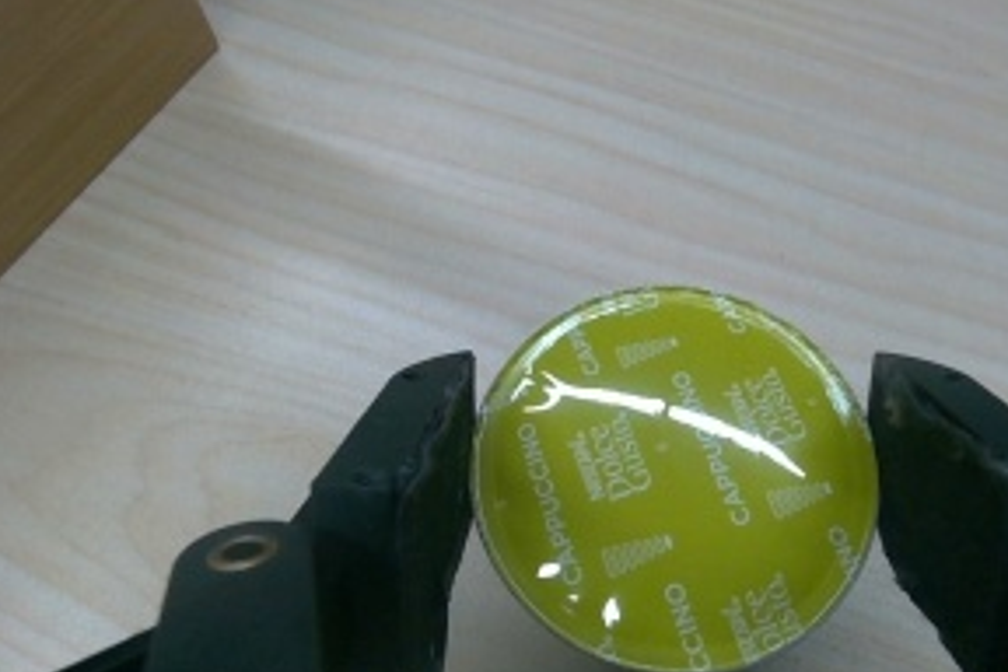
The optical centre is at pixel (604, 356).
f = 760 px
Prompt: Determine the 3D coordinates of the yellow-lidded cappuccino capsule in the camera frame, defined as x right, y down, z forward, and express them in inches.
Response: (0.3, 0.5, 3.3)

